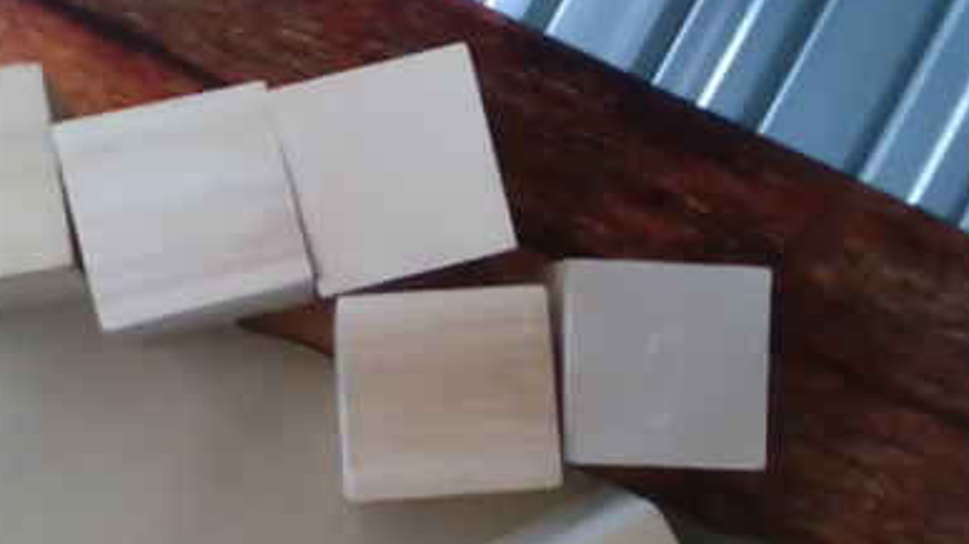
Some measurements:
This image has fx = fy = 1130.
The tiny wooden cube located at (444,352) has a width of 6.1cm.
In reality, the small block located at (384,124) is 5.7cm wide.
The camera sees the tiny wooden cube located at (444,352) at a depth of 32.0cm.
